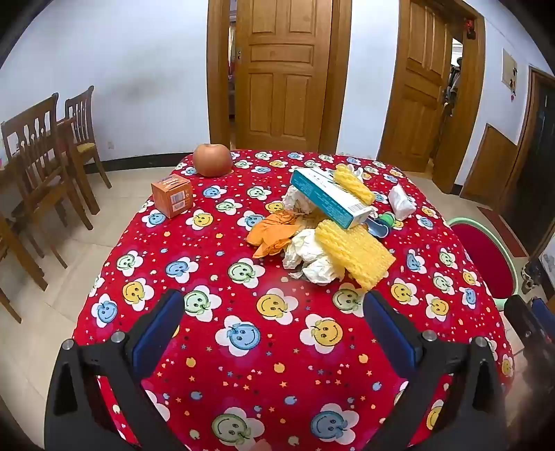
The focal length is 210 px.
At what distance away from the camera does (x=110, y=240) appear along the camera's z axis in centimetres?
100.6

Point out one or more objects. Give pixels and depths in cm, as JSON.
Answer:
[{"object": "teal-and-white carton", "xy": [330, 197], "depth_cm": 21.2}, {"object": "red smiley-print tablecloth", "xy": [215, 312], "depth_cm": 18.5}, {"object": "apple", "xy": [212, 159], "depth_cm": 36.1}, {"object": "orange wrapper", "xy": [274, 232], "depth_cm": 22.4}, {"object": "white tissue wad", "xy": [400, 202], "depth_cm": 30.4}, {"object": "small orange box", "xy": [172, 195], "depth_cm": 26.5}]

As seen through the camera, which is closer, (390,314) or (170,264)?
(390,314)

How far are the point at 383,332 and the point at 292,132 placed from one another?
6.037 ft

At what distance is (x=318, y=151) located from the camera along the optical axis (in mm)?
1692

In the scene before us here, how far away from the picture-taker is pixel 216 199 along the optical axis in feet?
1.061

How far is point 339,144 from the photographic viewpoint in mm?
1489

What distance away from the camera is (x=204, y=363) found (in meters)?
0.146

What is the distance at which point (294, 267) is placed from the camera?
0.216 m

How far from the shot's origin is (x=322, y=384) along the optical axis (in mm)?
136

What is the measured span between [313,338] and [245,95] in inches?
75.12

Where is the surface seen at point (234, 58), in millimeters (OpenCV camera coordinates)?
(-346, -1462, 1357)

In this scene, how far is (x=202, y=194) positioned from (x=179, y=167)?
14.9cm

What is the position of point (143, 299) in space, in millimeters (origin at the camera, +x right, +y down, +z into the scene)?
(-136, 72, 183)

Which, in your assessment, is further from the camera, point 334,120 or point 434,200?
point 434,200

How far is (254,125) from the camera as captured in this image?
1.736 meters

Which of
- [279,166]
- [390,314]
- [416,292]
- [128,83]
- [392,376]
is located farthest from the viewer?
[128,83]

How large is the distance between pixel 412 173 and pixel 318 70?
1427 millimetres
